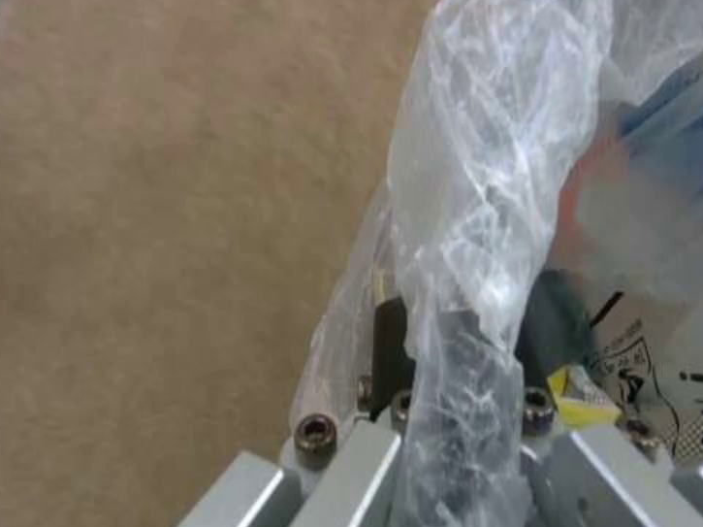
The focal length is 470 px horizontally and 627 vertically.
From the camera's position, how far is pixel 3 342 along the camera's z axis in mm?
371

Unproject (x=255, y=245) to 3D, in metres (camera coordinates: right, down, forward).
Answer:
(-0.088, -0.012, 0.450)

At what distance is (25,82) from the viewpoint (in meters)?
0.43

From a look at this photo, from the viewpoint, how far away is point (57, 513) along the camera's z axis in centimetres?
35.1

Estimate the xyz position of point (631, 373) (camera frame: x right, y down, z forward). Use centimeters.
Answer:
(14.5, 4.2, 23.0)

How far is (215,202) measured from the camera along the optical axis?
1.478 ft

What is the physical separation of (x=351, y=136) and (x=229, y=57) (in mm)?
135

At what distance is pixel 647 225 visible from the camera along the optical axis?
196 mm

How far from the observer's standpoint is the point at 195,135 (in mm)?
462

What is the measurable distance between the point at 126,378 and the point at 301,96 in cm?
26.6

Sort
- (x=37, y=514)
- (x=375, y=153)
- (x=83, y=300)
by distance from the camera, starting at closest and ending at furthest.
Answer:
(x=37, y=514) → (x=83, y=300) → (x=375, y=153)

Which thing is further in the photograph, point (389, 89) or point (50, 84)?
point (389, 89)

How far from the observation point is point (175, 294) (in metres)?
0.42

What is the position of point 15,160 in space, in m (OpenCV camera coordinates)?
(-0.271, -0.062, 0.410)

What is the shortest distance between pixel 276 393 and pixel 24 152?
253 mm

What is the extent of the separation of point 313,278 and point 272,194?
7.3 cm

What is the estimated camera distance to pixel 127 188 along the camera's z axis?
1.410 feet

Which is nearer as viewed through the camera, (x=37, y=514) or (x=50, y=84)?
(x=37, y=514)

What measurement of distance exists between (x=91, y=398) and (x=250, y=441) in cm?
12.2

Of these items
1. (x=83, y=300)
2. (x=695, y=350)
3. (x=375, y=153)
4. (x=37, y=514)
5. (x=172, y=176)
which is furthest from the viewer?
(x=375, y=153)

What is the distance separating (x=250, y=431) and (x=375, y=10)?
1.286 ft

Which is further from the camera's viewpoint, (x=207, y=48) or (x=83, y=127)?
(x=207, y=48)

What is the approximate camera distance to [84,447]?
366 millimetres
